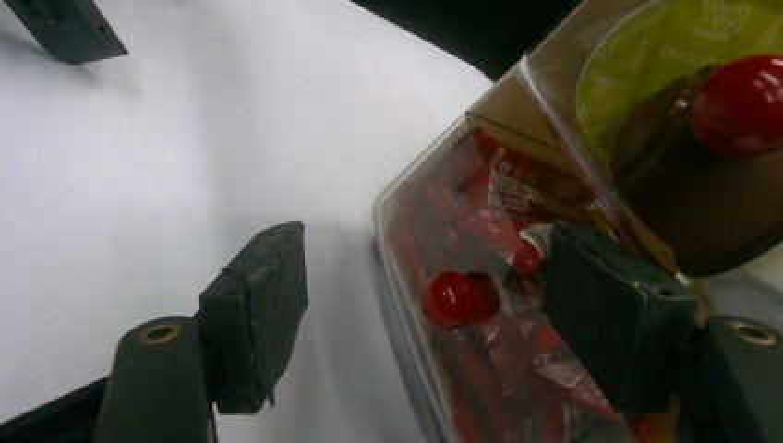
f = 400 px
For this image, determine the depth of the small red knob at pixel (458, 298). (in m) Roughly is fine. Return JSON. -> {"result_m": 0.12}
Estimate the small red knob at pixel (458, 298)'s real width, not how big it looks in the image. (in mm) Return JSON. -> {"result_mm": 16}
